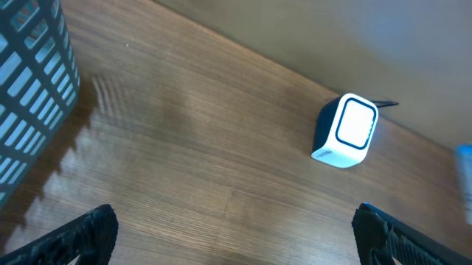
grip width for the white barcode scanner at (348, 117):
10.1 cm
